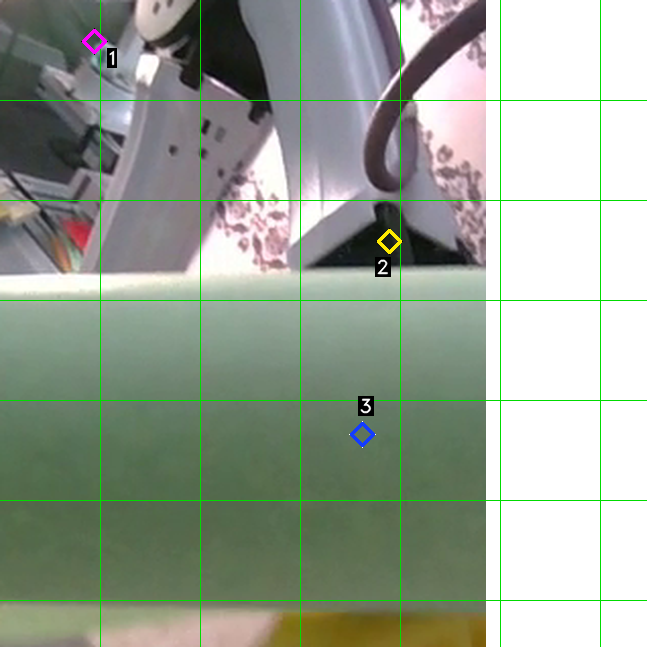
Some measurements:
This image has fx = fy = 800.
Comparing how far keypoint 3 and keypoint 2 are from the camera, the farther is keypoint 2.
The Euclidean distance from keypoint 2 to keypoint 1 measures 123.3 centimetres.
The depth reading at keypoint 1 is 141.9 centimetres.
